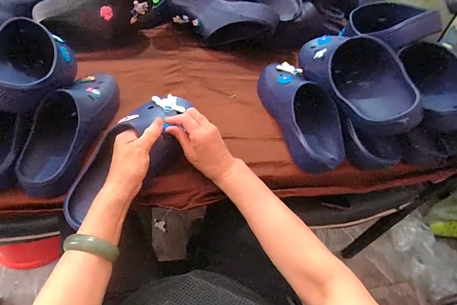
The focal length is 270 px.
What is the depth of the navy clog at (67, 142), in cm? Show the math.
Opposite edges: (107, 74), (29, 196)
True size ≈ 24.4 cm
Size in the image = √((107 − 29)² + (196 − 74)²) = 145 px
Depth = focal length × true size / size in the image = 270 × 24.4 / 145 = 45.4 cm
